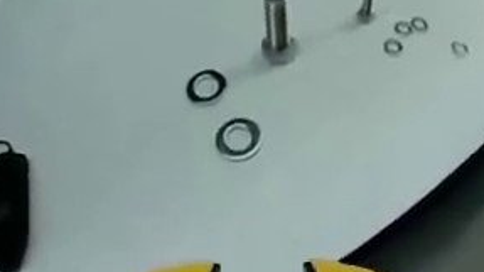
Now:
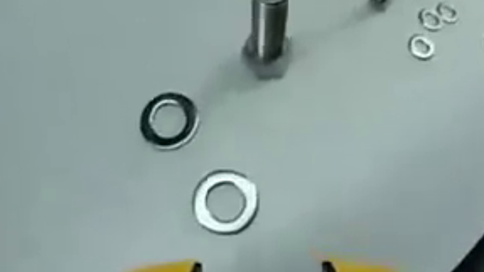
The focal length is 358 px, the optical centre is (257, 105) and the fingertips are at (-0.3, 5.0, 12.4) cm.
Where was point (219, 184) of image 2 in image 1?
[237, 127]
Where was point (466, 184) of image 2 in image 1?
[425, 144]
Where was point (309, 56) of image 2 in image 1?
[311, 51]
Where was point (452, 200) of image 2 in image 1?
[413, 154]
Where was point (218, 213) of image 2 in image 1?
[234, 147]
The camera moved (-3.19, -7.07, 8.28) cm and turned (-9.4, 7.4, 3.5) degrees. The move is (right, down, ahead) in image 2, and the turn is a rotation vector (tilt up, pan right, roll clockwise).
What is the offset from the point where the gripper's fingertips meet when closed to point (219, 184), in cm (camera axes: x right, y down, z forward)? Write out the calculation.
In image 1: (237, 127)
Lens distortion: small
Corrected for the turn = (237, 127) rotated by (9.4, -7.4, -3.5) degrees = (189, 71)
Disparity in y = 71 − 184 = -113 px
Pixels from centre = 71 − 105 = -34 px
Depth = (focal length × move down − pixels from centre × move ahead) ÷ disparity = (358 × (-7.07) − (-34) × 8.28) ÷ (-113) = (-2531.06 − (-281.52)) ÷ (-113) = -2249.54 ÷ (-113) = 19.9 cm
Right of the camera = (x − centre x) × depth ÷ focal length = (219 − 257) × 19.9 ÷ 358 = -2.1 cm
Down from the camera = (y − centre y) × depth ÷ focal length = (184 − 105) × 19.9 ÷ 358 = 4.4 cm
From the fingertips = (right, down, depth) − fingertips = (-2.1, 4.4, 19.9) − (-0.3, 5.0, 12.4) = (-1.8, -0.6, 7.5) cm
Between the fingers? no
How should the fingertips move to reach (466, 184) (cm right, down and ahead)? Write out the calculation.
In image 1: (425, 144)
Lens distortion: too large to triangulate
Depth by eye ≈ 19.5 cm
Right of the camera ≈ 13.2 cm
Down from the camera ≈ 5.0 cm
From the fingertips = (right, down, depth) − fingertips = (13.2, 5.0, 19.5) − (-0.3, 5.0, 12.4) = (13.5, 0.0, 7.1) cm
Between the fingers? no
